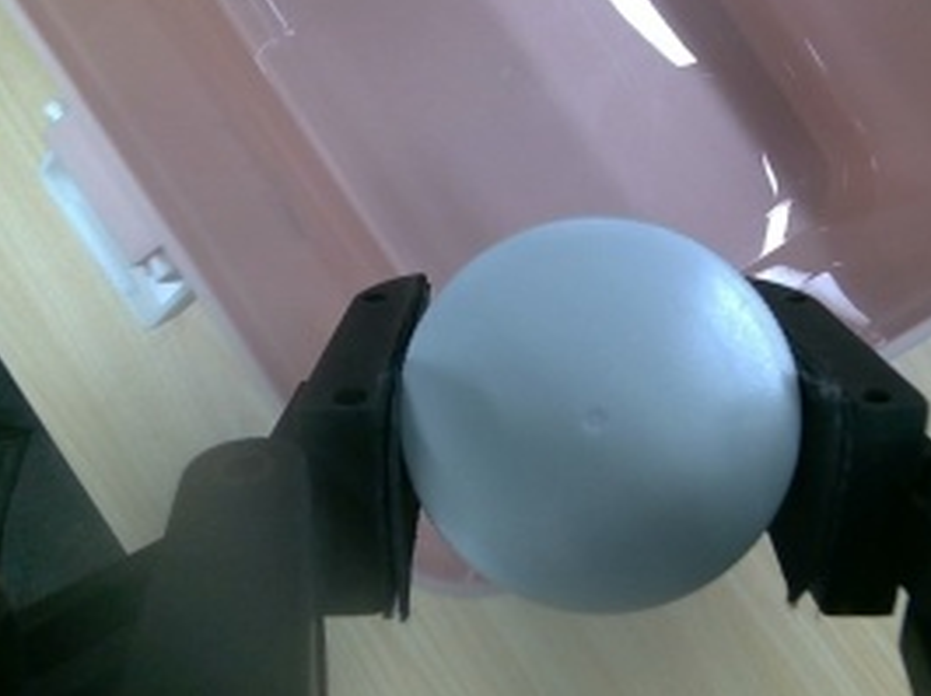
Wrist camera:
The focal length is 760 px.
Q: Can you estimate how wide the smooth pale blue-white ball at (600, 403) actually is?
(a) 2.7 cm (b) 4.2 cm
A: b
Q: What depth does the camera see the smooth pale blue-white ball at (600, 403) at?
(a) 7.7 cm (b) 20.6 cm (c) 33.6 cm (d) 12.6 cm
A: a
